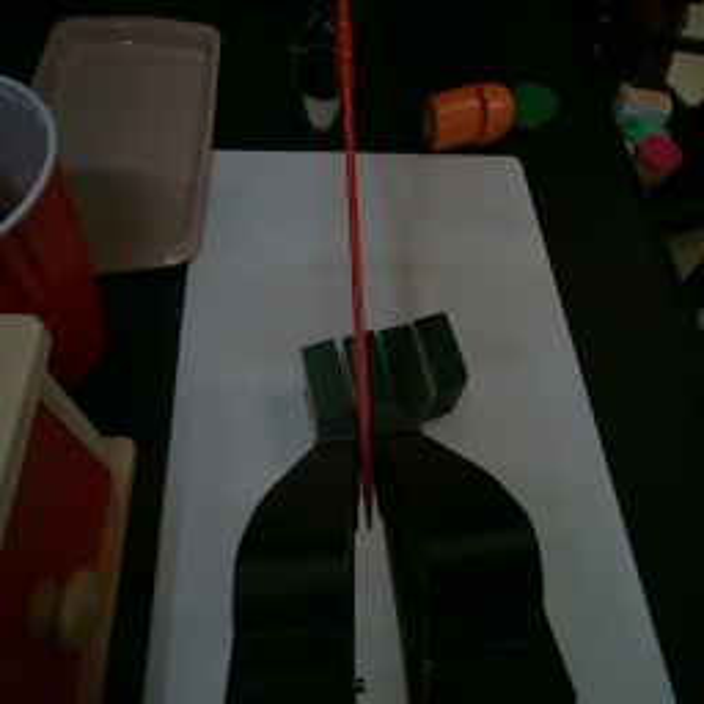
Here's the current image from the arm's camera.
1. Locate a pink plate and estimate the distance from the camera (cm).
(138, 125), 33.1 centimeters
